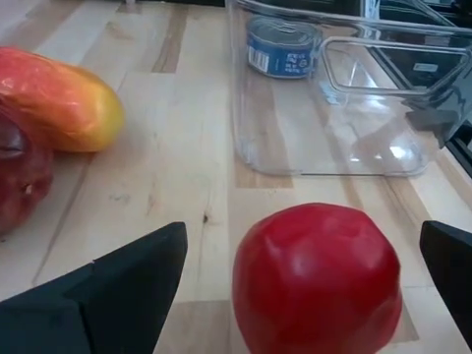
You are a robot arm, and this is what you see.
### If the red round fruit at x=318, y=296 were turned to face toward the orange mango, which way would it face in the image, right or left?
left

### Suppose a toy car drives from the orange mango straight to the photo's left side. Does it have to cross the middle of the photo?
no

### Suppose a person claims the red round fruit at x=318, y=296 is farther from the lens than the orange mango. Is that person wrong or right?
wrong

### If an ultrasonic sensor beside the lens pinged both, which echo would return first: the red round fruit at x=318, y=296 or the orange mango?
the red round fruit

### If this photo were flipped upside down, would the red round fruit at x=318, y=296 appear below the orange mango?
no

